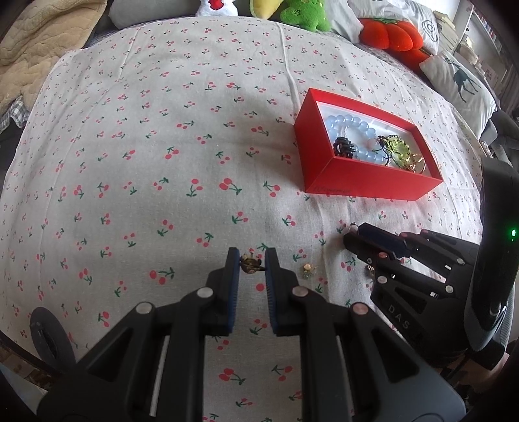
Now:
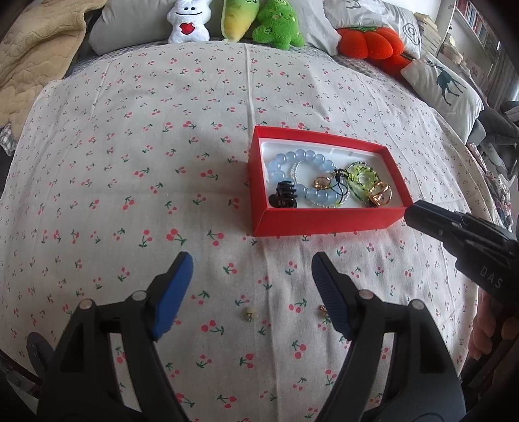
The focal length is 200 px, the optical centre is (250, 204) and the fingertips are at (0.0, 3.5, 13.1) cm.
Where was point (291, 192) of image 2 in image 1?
[350, 146]
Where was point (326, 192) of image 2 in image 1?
[375, 154]
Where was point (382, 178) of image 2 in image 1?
[414, 152]
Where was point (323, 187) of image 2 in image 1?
[370, 149]
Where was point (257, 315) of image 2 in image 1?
[313, 272]
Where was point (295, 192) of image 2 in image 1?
[353, 147]
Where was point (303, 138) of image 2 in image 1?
[349, 105]
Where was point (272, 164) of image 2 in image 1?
[327, 123]
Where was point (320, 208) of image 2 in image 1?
[375, 165]
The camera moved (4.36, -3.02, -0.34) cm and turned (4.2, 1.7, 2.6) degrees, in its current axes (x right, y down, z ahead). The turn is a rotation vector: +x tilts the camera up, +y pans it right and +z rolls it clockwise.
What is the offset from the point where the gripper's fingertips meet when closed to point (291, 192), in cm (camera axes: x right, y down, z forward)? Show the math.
Same point in image 1: (350, 146)
Lens distortion: too large to triangulate
Estimated depth ≈ 15.3 cm
Right of the camera = (x - centre x) × depth / focal length = (291 - 250) × 15.3 / 200 = 3.1 cm
Down from the camera = (y - centre y) × depth / focal length = (192 - 204) × 15.3 / 200 = -0.9 cm
From the fingertips = (right, down, depth) - fingertips = (3.1, -0.9, 15.3) - (0.0, 3.5, 13.1) = (3.1, -4.4, 2.2) cm
Between the fingers? no
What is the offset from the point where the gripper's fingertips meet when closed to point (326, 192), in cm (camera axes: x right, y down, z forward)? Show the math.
Same point in image 1: (375, 154)
Lens distortion: too large to triangulate
Estimated depth ≈ 17.2 cm
Right of the camera ≈ 6.9 cm
Down from the camera ≈ -1.1 cm
From the fingertips = (right, down, depth) - fingertips = (6.9, -1.1, 17.2) - (0.0, 3.5, 13.1) = (6.9, -4.6, 4.1) cm
Between the fingers? no
